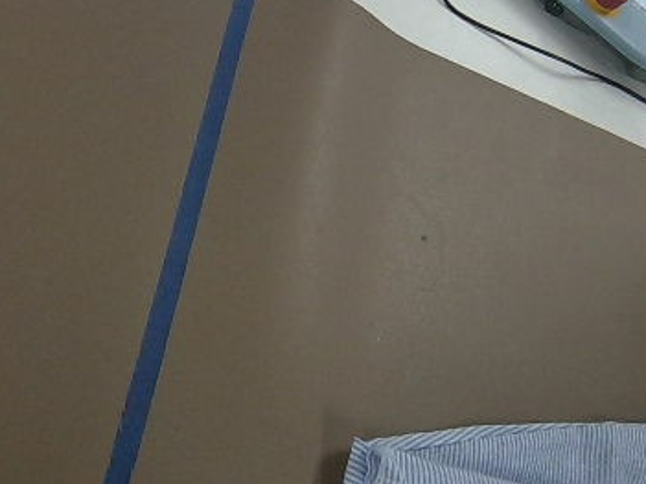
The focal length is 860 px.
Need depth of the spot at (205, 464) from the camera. About 34.7 cm.
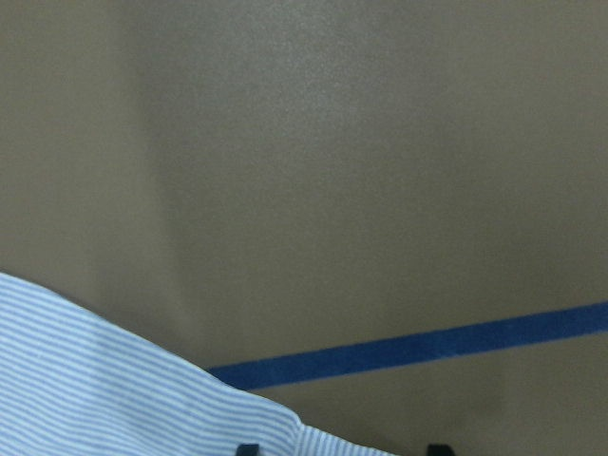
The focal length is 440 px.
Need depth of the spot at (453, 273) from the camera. About 15.5 cm.
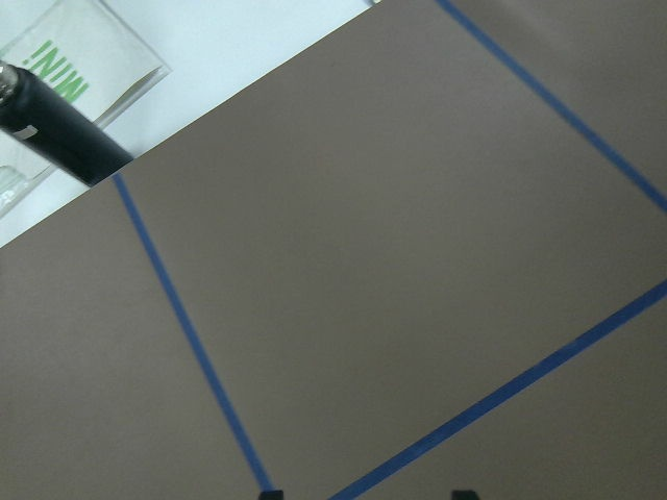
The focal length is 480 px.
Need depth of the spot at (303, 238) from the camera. About 45.0 cm.
